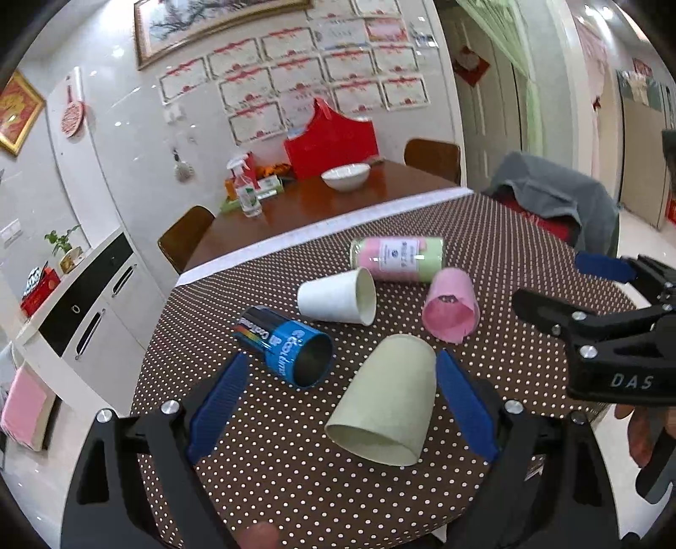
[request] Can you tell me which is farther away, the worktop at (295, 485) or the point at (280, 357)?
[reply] point at (280, 357)
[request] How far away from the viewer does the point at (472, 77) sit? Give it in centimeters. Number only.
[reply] 154.2
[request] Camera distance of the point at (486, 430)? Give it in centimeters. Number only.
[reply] 6.3
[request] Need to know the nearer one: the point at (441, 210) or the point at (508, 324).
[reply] point at (508, 324)
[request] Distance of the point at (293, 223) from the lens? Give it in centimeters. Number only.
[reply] 68.9
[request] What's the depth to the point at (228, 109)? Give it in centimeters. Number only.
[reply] 100.9
